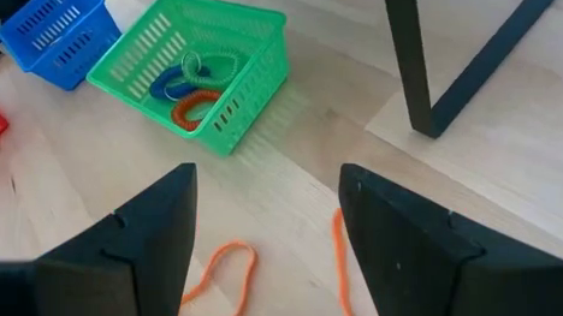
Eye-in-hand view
### The green basket @ 188,22: how far in front of the fingers, along the direction the hand points in centimetres? Round it.
approximately 29 cm

### Could you tell me how far to the left or right the green basket @ 188,22 is from the fingers in centimetres? Round it.
6 cm to the left

